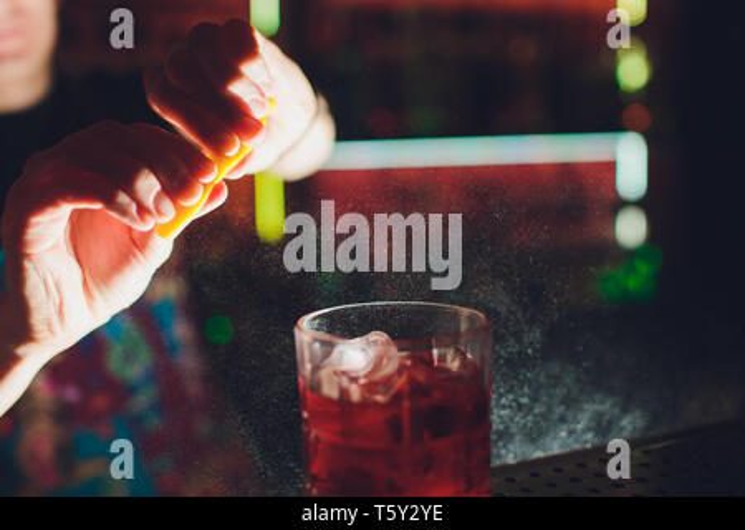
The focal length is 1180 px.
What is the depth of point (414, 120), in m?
0.64
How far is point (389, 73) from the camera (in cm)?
64.2
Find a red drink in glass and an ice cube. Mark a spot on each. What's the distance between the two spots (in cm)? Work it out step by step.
Red drink in glass: at (396, 423), depth ~ 48.2 cm
Ice cube: at (360, 370), depth ~ 49.0 cm
Offset in the image plane ~ 2.6 cm
Depth offset = 49.0 - 48.2 = 0.8 cm
Total distance = sqrt(offset in the image plane**2 + depth offset**2) = sqrt(2.6**2 + 0.8**2) = 2.7 cm
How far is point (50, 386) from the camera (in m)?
0.62
